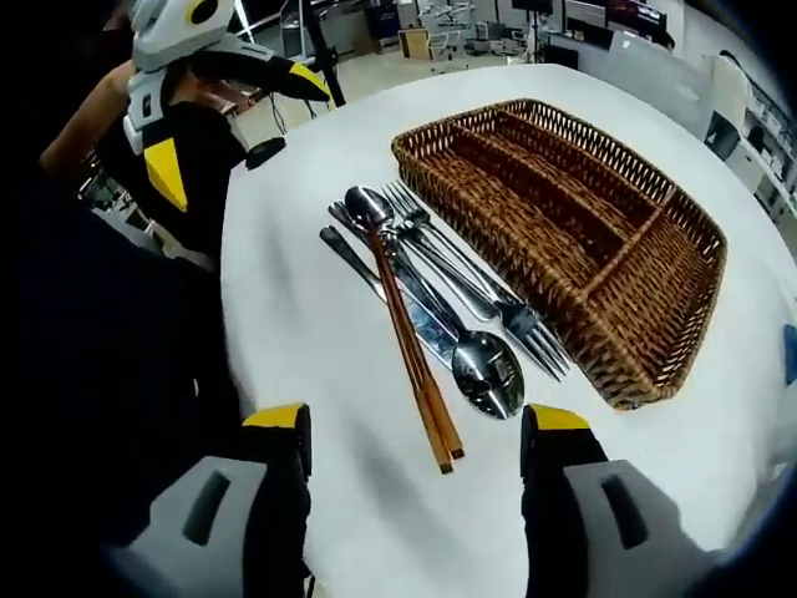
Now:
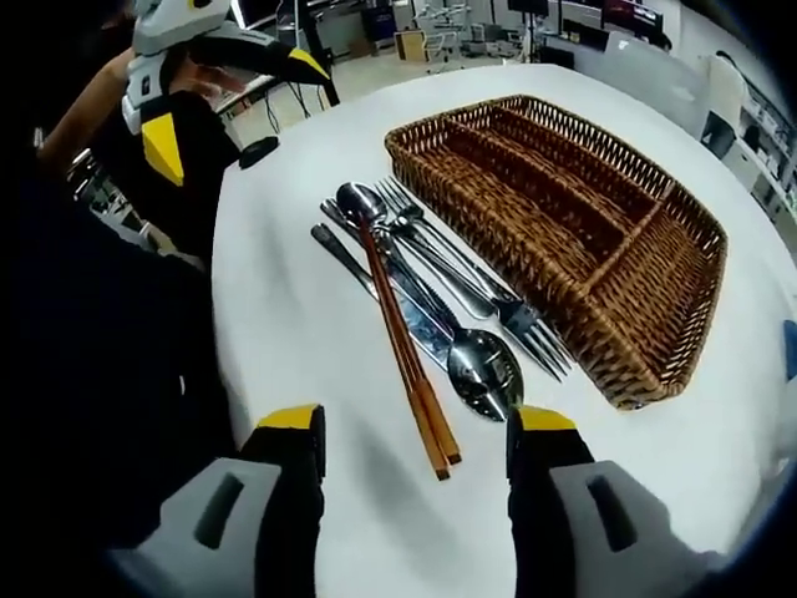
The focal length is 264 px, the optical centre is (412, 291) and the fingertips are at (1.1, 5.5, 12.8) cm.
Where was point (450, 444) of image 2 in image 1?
[453, 439]
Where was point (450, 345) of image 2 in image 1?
[454, 346]
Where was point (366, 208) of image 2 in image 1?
[374, 212]
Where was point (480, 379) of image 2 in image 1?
[482, 377]
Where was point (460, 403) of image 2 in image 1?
[463, 401]
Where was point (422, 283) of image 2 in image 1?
[428, 285]
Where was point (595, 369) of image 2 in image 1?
[593, 370]
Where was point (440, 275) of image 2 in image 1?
[445, 278]
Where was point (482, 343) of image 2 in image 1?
[485, 344]
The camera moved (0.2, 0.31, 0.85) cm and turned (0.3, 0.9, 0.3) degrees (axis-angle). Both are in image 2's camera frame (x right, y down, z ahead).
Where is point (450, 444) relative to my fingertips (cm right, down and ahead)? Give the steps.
In image 1: (453, 439)
Lens distortion: too large to triangulate
Depth ~ 14.3 cm
Right of the camera ~ 2.3 cm
Down from the camera ~ 9.5 cm
Offset = (right, down, depth) - fingertips = (2.3, 9.5, 14.3) - (1.1, 5.5, 12.8) = (1.2, 4.0, 1.5) cm
Between the fingers? no
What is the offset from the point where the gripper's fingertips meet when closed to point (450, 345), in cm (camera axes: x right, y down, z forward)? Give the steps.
In image 1: (454, 346)
Lens distortion: small
Corrected for the turn = (454, 346) rotated by (-0.3, -0.9, -0.3) degrees = (450, 347)
Parallax in y = 347 - 345 = 2 px, too small to triangulate
Depth ~ 17.2 cm
Right of the camera = (x - centre x) * depth / focal length = (450 - 412) * 17.2 / 264 = 2.5 cm
Down from the camera = (y - centre y) * depth / focal length = (345 - 291) * 17.2 / 264 = 3.5 cm
Offset = (right, down, depth) - fingertips = (2.5, 3.5, 17.2) - (1.1, 5.5, 12.8) = (1.4, -2.0, 4.4) cm
Between the fingers? no
